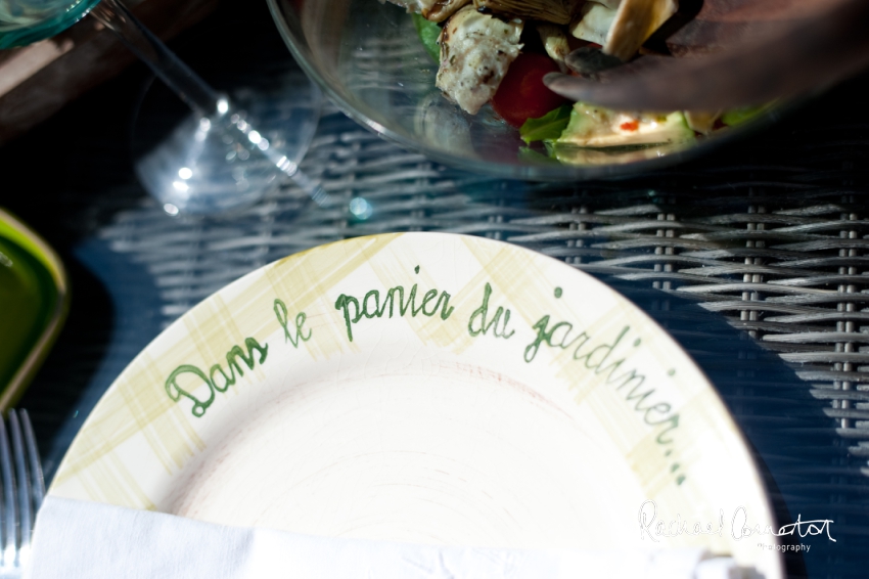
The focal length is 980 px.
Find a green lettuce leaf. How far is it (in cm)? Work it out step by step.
Pixel: (546, 125)
Edge pixels: (522, 137), (573, 107)
Apparent span = √((573 − 522)² + (137 − 107)²) = 59 px
Physical span ≈ 1.9 cm
Distance from the camera = focal length × physical span ÷ apparent span = 980 × 1.9 ÷ 59 = 31.6 cm
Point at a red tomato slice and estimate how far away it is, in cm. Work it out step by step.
Pixel: (526, 90)
Edge pixels: (507, 122), (545, 55)
Apparent span = √((545 − 507)² + (122 − 55)²) = 77 px
Physical span ≈ 2.5 cm
Distance from the camera = focal length × physical span ÷ apparent span = 980 × 2.5 ÷ 77 = 31.8 cm
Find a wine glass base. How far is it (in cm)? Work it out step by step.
Pixel: (219, 151)
Edge pixels: (137, 174), (319, 110)
Apparent span = √((319 − 137)² + (174 − 110)²) = 193 px
Physical span ≈ 8.3 cm
Distance from the camera = focal length × physical span ÷ apparent span = 980 × 8.3 ÷ 193 = 42.1 cm
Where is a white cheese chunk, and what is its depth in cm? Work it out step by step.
Pixel: (475, 56)
Edge pixels: (458, 104), (491, 16)
Apparent span = √((491 − 458)² + (104 − 16)²) = 94 px
Physical span ≈ 3.0 cm
Distance from the camera = focal length × physical span ÷ apparent span = 980 × 3.0 ÷ 94 = 31.3 cm
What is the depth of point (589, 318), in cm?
31.8
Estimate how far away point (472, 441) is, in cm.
32.8
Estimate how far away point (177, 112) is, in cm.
43.6
